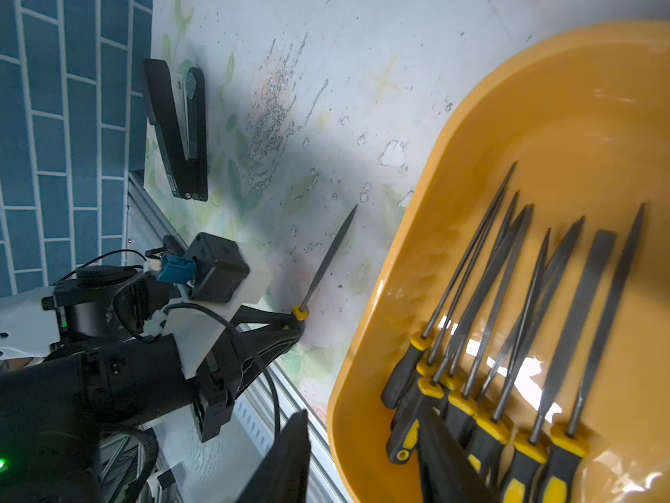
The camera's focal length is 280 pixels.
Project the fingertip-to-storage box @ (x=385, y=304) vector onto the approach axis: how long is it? Approx. 6.8cm.
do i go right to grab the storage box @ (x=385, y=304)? Yep.
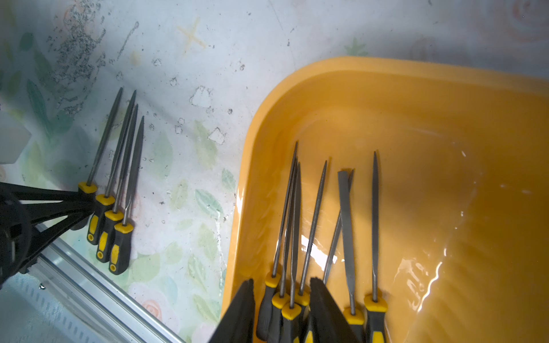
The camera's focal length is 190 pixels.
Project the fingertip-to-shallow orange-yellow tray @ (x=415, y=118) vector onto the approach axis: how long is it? Approx. 7.8cm.
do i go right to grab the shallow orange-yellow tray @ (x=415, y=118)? Yep.
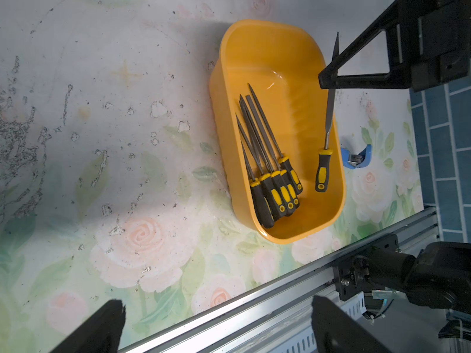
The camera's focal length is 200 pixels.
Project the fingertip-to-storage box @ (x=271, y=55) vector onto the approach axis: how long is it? Approx. 25.9cm.
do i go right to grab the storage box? Yep.
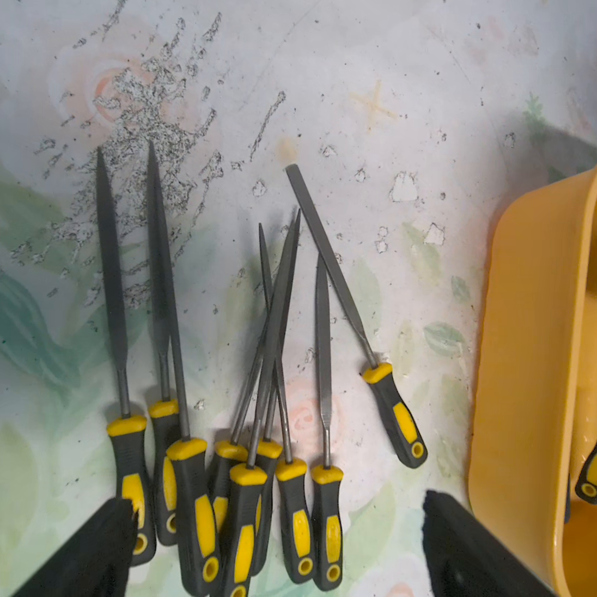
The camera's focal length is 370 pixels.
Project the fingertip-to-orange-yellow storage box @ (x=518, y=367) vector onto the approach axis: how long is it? Approx. 10.5cm.
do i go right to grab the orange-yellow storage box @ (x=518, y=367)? Yep.
